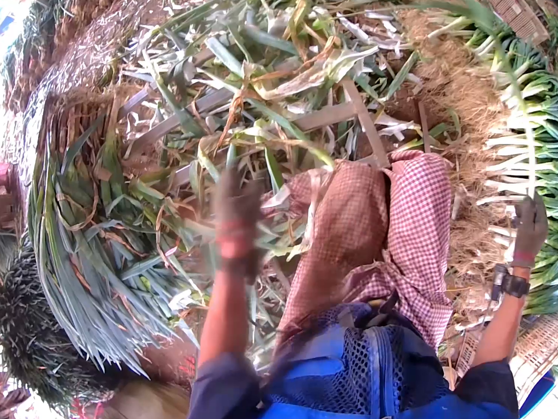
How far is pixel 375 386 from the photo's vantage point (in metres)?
0.169

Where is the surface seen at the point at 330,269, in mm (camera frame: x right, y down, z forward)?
(95, 109, 409)

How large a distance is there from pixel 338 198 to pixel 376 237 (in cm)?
10.9

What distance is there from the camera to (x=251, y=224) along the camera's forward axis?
14.51 inches

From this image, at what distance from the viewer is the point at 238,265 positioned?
0.343m

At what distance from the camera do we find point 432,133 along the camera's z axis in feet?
2.371

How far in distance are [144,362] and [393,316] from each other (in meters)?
1.341

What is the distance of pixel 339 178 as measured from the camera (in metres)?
0.464

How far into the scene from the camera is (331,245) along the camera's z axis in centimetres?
42.1

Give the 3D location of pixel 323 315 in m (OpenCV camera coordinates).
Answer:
(0.080, 0.190, 0.377)

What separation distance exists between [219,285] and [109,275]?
0.408 m

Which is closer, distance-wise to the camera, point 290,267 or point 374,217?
point 374,217

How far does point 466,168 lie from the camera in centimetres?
63.8

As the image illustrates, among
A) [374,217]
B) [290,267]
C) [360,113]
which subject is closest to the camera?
[374,217]

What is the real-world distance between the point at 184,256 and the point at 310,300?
52.4 cm

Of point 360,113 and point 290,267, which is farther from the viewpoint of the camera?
point 290,267

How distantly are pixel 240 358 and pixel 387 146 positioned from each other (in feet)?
2.650

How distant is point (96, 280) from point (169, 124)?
18.86 inches

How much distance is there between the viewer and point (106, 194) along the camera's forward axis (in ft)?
1.624

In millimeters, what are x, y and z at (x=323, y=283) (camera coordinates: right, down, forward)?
(83, 136, 403)

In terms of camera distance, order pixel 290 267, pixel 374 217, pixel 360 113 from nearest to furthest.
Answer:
pixel 374 217, pixel 360 113, pixel 290 267

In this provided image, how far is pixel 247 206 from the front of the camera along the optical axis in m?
0.352
